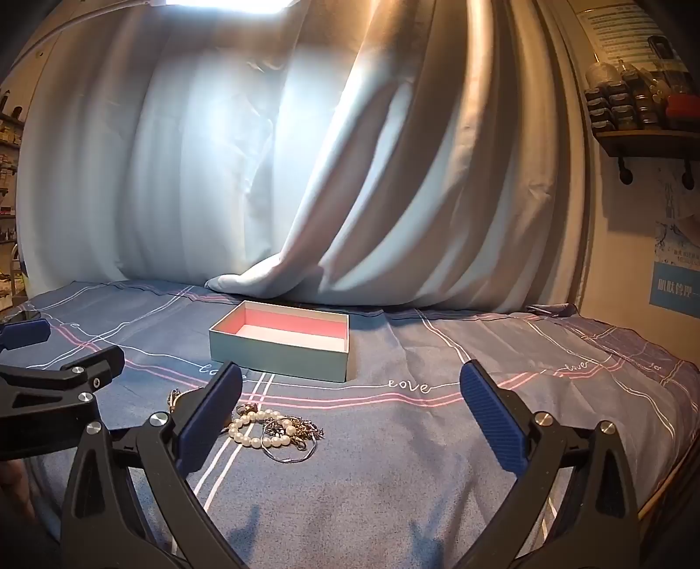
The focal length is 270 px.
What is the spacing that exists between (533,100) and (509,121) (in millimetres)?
168

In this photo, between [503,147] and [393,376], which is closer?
[393,376]

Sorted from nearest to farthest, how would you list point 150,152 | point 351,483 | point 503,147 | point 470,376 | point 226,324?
point 470,376 < point 351,483 < point 226,324 < point 150,152 < point 503,147

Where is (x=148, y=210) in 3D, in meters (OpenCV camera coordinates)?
(-0.504, -0.183, 0.524)

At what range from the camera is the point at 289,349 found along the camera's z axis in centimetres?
34.0

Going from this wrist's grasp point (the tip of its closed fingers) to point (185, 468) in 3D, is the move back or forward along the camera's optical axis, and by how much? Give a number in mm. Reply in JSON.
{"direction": "back", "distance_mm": 75}

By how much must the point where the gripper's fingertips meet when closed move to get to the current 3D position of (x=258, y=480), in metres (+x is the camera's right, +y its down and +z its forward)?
(-0.071, 0.115, 0.029)

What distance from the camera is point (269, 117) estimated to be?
1.699ft

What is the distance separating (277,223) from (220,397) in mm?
531

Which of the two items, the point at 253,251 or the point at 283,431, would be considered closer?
the point at 283,431

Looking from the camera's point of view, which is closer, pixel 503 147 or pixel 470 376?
pixel 470 376

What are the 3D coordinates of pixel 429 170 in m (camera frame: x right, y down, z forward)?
(0.172, -0.240, 0.524)

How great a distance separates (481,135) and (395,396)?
0.567 metres

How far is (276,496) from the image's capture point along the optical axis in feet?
0.474

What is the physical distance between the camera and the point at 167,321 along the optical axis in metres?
0.438

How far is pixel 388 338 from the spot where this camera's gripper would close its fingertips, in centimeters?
36.6

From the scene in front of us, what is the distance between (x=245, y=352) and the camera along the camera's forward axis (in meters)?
0.341

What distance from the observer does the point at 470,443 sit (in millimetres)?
219

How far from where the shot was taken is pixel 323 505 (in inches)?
5.65

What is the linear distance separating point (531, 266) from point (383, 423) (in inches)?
28.33

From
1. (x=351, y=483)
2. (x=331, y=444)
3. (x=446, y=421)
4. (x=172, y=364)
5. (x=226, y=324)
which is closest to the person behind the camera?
(x=351, y=483)

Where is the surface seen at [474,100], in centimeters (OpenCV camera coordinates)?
(28.9, -42.1, 46.8)

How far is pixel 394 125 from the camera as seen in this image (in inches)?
17.15

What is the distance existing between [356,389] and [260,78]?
0.680 meters

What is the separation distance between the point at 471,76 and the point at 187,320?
2.768ft

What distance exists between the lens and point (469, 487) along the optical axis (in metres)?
0.155

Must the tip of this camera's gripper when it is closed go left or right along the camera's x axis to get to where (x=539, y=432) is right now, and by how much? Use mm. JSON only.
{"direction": "right", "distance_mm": 56}
